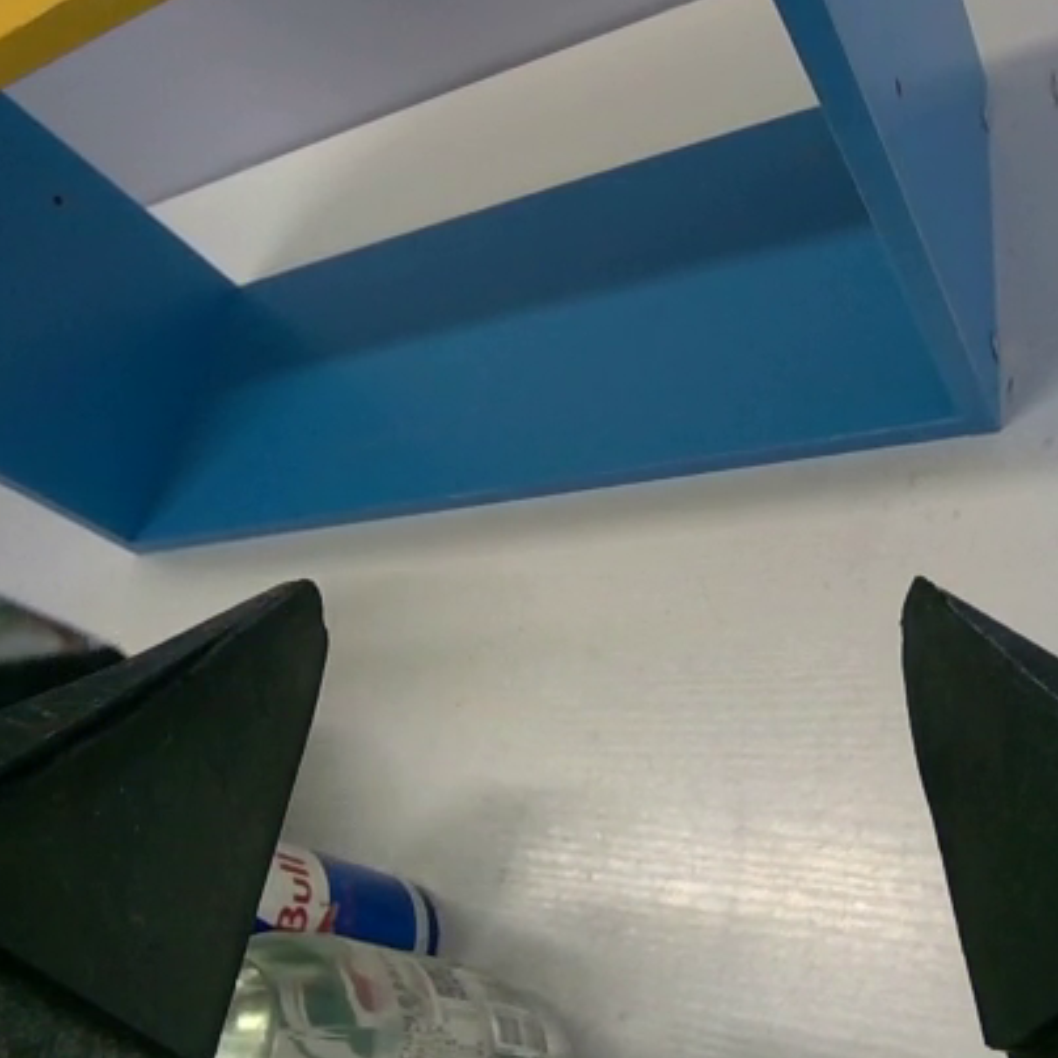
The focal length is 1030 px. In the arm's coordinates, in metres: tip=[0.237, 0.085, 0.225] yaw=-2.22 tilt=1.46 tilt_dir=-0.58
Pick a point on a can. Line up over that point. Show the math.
Can: pixel (312, 891)
Going straight down, the gripper lands at: (986, 892)
Error right in the picture ≈ -0.204 m
Error up in the picture ≈ 0.004 m
Picture right, in the arm's axes = (cos(yaw), sin(yaw)) = (cos(-2.22), sin(-2.22)) = (-0.605, -0.797)
Picture up, in the arm's axes = (-sin(yaw), cos(yaw)) = (0.797, -0.605)
Move = error right × picture right + error up × picture up = -0.204 × (-0.605, -0.797) + 0.004 × (0.797, -0.605) = (0.127, 0.160) m
Goal = tip + move = (0.237, 0.085) + (0.127, 0.160) = (0.364, 0.245) m
Distance to move = √(0.127² + 0.160²) = 0.204 m
Lined up before the move (within 0.02 m)? 0.204 ≥ 0.02, so no
